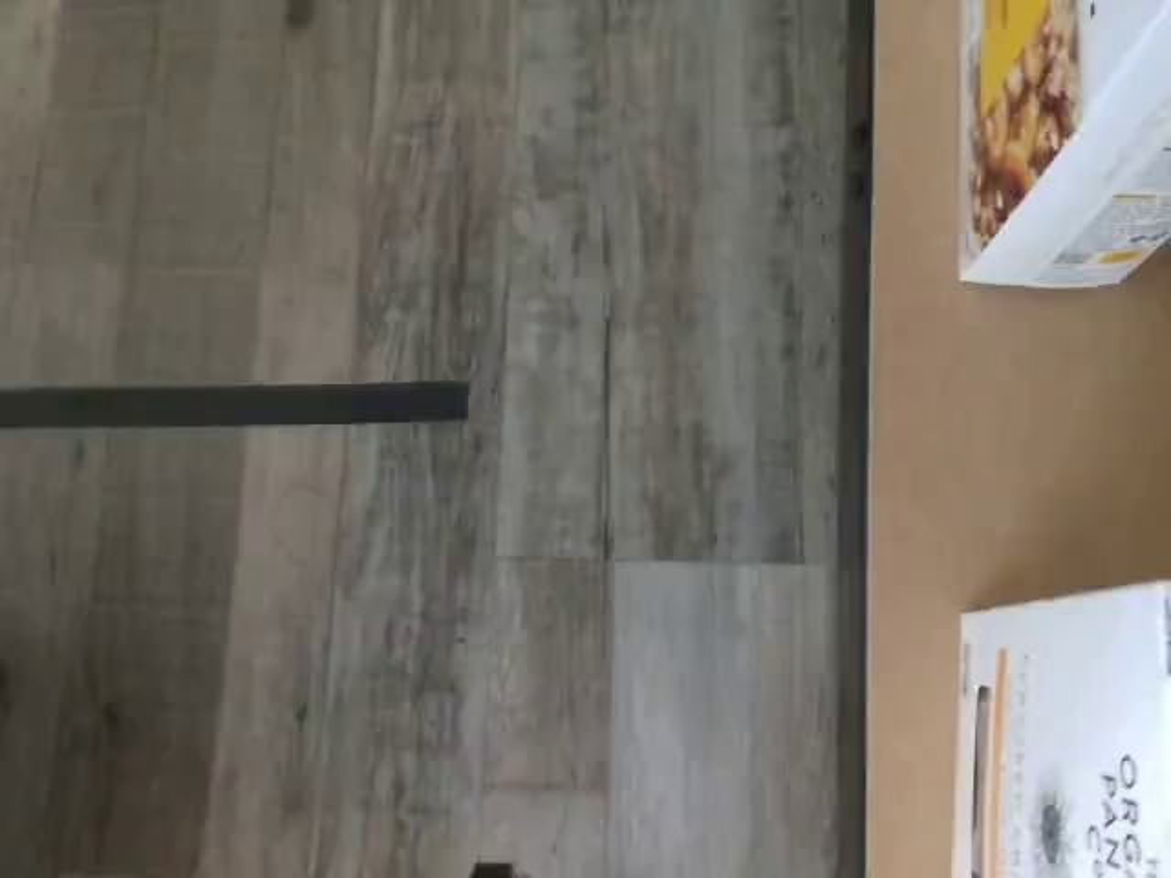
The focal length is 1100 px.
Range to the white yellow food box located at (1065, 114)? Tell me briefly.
Estimated at 30.1 cm.
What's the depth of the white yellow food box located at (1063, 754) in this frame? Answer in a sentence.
I'd estimate 27.1 cm.
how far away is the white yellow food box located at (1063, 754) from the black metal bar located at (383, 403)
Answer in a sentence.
My estimate is 33.0 cm.
